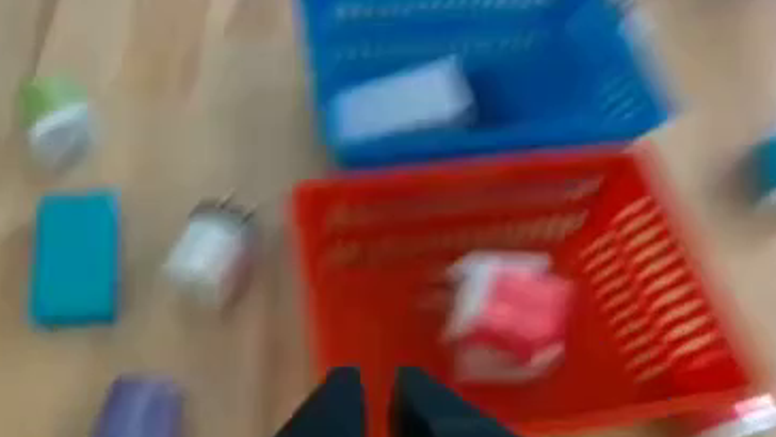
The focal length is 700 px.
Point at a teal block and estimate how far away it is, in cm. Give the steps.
Location: (77, 246)
Opposite edges: (35, 259), (120, 259)
Span in pixels = 120 - 35 = 85 px
Actual span ≈ 3.6 cm
Depth = focal length · actual span / span in pixels = 700 · 3.6 / 85 = 29.6 cm
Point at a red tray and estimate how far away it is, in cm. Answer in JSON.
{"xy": [570, 205], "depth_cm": 30.9}
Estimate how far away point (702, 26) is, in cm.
41.6
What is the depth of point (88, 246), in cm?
30.6
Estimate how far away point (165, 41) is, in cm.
39.1
